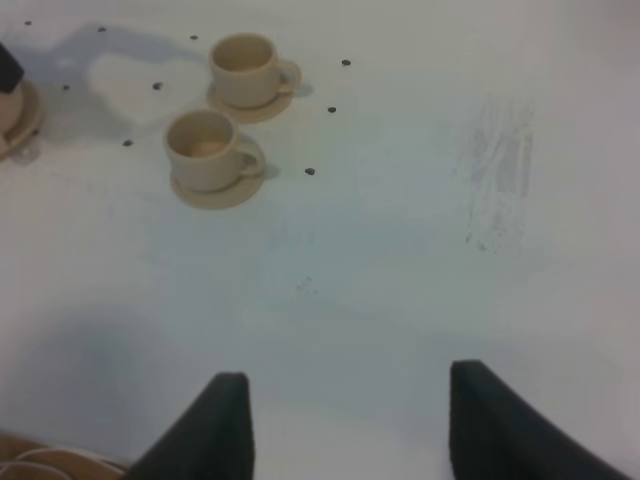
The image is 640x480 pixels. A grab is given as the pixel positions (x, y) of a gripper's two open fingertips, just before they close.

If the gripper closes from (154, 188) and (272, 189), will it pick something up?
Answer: No

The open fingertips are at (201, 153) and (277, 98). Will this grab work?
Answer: No

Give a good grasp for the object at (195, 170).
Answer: [[159, 178], [267, 151]]

